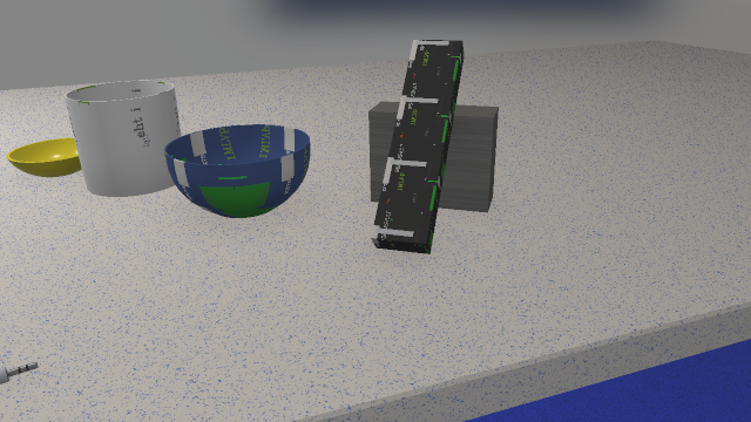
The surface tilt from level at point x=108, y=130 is 89°.
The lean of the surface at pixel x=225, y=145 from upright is 10°.
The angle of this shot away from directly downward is 67°.
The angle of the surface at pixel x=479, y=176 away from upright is 0°.
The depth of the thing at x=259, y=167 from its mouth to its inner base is 5.5 cm.
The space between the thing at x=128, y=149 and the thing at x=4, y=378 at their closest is 25.6 cm.
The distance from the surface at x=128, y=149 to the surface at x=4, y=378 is 27.0 cm.
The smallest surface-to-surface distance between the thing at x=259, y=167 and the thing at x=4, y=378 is 17.8 cm.
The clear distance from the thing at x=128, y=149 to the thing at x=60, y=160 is 0.8 cm.
